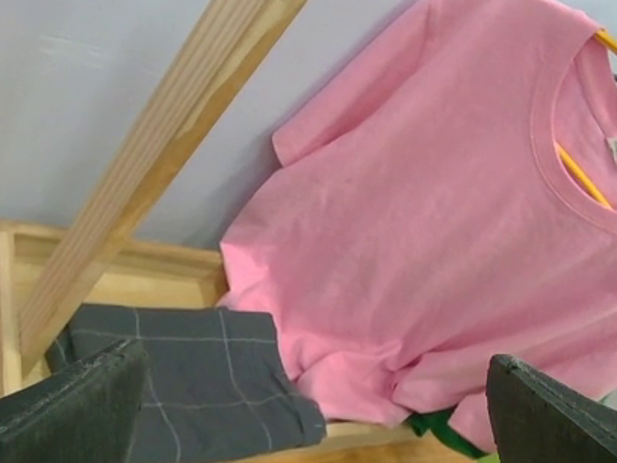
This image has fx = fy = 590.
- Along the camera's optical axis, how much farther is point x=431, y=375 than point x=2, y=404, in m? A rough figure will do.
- 0.57 m
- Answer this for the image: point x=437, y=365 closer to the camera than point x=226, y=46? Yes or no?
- no
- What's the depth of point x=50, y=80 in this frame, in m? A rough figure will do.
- 0.49 m
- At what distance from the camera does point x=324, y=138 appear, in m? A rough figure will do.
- 0.61 m
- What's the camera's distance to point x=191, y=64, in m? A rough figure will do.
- 0.32 m
